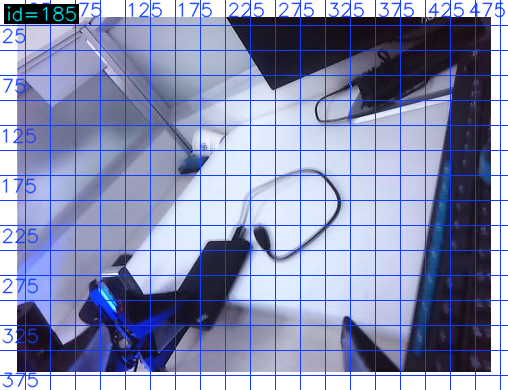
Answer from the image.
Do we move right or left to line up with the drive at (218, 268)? Left.
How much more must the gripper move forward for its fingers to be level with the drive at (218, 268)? 0.25 meters.
